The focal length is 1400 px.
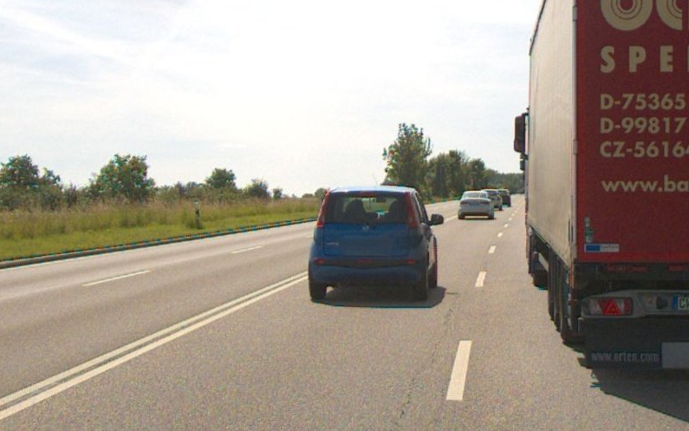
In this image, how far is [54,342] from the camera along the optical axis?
47.7 ft

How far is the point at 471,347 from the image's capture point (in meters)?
13.7

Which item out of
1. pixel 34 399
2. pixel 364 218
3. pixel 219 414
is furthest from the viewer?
pixel 364 218

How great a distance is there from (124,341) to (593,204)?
571 centimetres

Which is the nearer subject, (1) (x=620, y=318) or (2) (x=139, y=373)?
(1) (x=620, y=318)

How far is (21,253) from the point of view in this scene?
30376 mm

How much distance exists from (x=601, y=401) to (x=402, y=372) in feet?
6.94

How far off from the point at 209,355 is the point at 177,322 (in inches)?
136

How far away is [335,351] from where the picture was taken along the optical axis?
13530mm

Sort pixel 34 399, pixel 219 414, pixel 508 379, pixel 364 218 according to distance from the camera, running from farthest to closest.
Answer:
1. pixel 364 218
2. pixel 508 379
3. pixel 34 399
4. pixel 219 414

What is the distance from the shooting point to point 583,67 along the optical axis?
10.8 metres

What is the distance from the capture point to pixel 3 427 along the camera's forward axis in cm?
923

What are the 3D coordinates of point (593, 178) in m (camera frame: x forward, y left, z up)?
(10.88, -1.94, 0.28)

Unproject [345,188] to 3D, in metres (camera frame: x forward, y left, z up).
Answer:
(18.84, -0.01, 0.34)

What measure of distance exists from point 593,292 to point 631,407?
6.99ft

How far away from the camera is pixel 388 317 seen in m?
17.0

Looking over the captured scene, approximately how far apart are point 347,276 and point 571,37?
7597mm

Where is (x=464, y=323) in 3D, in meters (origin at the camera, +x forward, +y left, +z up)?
(16.21, -1.40, -1.19)

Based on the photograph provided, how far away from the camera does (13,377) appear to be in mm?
11753

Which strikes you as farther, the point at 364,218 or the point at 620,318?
the point at 364,218

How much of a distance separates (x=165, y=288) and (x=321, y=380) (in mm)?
11279

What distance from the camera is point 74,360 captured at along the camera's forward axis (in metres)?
13.0
